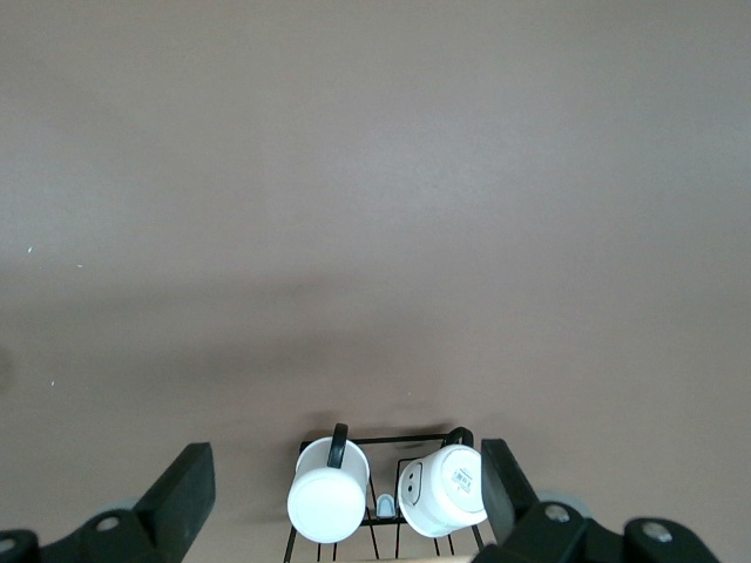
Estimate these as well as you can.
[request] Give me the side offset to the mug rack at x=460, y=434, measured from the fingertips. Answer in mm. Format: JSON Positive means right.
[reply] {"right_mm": 119}
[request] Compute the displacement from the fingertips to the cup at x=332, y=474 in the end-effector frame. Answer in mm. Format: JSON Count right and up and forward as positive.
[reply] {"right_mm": -37, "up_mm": -189, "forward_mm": 317}
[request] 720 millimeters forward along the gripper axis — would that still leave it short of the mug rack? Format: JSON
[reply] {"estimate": false}
